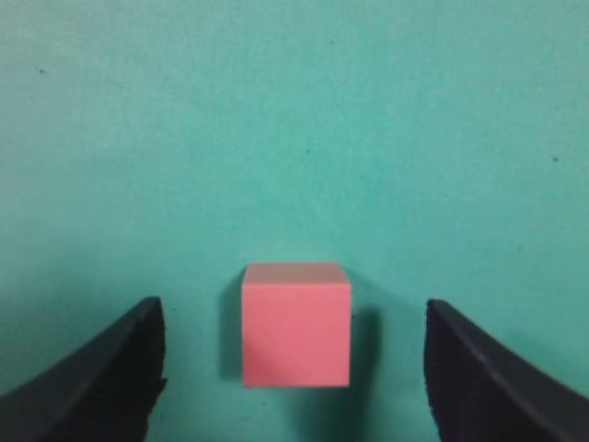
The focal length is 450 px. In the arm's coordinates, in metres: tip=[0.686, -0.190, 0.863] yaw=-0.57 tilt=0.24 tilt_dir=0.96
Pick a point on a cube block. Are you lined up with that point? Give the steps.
Cube block: pixel (294, 324)
Where the gripper would land: (289, 269)
Gap right in the picture: about 0.002 m
Gap up in the picture: about -0.016 m
Picture right, in the arm's axes = (cos(yaw), sin(yaw)) = (cos(-0.57), sin(-0.57)) = (0.842, -0.540)
Picture up, in the arm's axes = (-sin(yaw), cos(yaw)) = (0.540, 0.842)
Move = gap right * picture right + gap up * picture up = 0.002 * (0.842, -0.540) + (-0.016) * (0.540, 0.842) = (-0.007, -0.015) m
Goal = tip + move = (0.686, -0.190) + (-0.007, -0.015) = (0.679, -0.205) m
Length of the move = sqrt((-0.007)^2 + (-0.015)^2) = 0.017 m
Lined up (within 0.02 m)? 0.017 < 0.02, so yes
